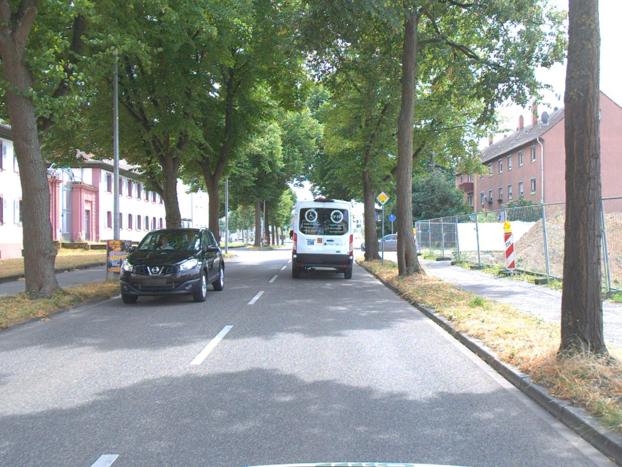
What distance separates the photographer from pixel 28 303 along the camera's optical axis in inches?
487

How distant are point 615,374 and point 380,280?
15.0 m

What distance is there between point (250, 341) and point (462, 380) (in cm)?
327

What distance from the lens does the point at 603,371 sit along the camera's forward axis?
222 inches

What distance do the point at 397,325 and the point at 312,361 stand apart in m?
3.30

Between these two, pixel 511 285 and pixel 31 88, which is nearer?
pixel 31 88

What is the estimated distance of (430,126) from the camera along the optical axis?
31615 millimetres

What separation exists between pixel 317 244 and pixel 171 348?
11.4m

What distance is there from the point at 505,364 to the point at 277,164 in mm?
48948

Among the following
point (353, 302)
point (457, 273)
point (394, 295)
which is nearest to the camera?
point (353, 302)

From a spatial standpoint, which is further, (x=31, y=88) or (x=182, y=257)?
(x=182, y=257)

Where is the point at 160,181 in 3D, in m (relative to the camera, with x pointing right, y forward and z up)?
(-6.38, 26.85, 2.12)

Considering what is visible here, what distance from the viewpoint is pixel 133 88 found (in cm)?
2350

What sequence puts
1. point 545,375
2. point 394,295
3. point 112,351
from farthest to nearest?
point 394,295 > point 112,351 > point 545,375

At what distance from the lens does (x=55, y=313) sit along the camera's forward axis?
11.9 metres

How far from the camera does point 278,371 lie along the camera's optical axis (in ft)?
23.0

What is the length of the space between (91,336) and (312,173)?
184 ft

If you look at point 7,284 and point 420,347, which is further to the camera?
point 7,284

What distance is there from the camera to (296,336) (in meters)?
9.26

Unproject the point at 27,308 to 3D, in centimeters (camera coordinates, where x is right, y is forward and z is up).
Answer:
(-524, 1179, -131)

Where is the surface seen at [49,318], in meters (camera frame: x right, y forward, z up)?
(-4.71, 11.50, -1.47)

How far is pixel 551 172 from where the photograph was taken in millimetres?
52595

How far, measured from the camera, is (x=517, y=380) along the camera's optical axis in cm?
636
